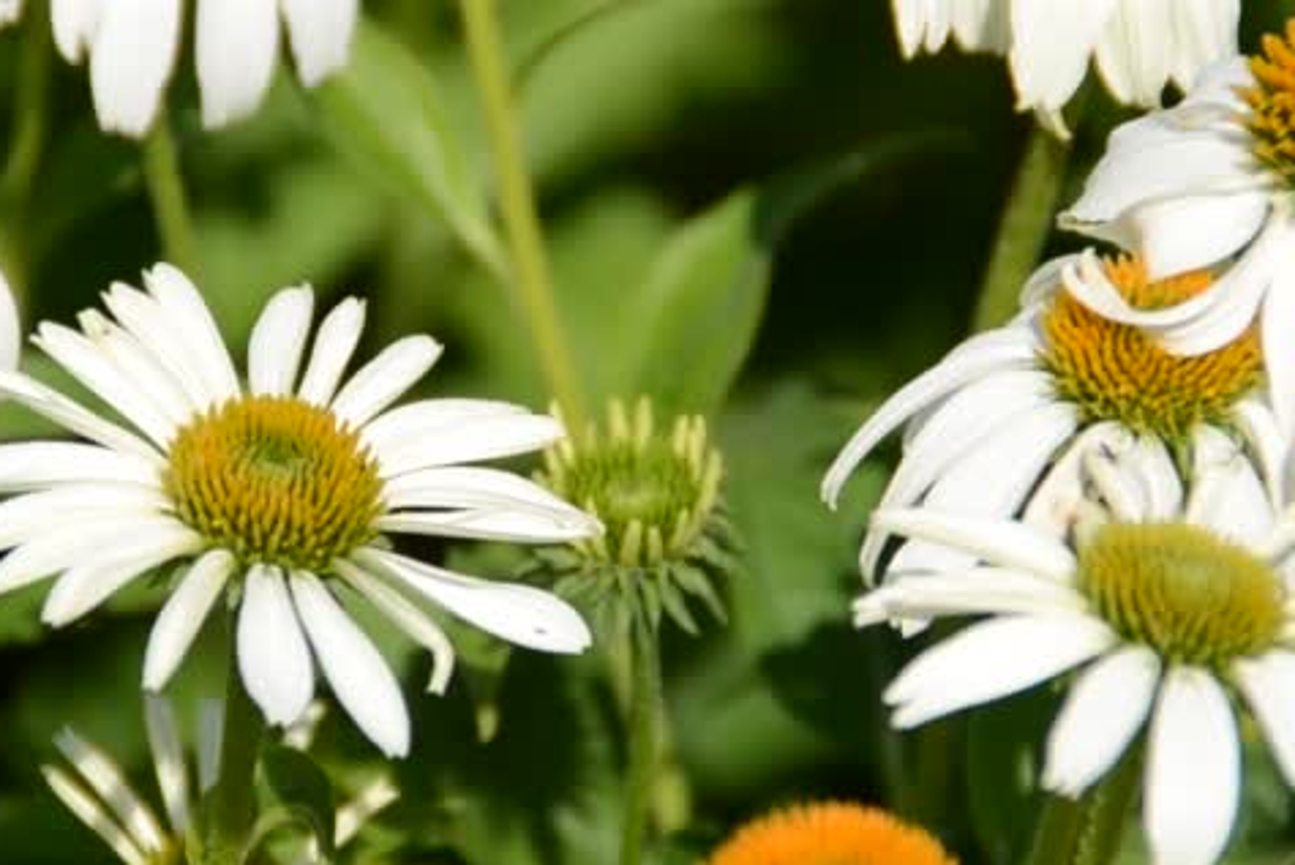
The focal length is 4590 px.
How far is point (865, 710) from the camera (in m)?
0.802
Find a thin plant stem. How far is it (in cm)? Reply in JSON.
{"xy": [1023, 227], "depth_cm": 74.7}
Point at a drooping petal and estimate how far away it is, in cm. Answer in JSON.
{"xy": [1190, 779], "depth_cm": 58.1}
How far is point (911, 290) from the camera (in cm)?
104.7
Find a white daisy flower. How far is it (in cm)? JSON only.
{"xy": [265, 495], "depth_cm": 61.7}
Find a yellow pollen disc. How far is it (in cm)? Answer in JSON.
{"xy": [1143, 364], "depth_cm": 66.2}
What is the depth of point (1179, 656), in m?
0.596
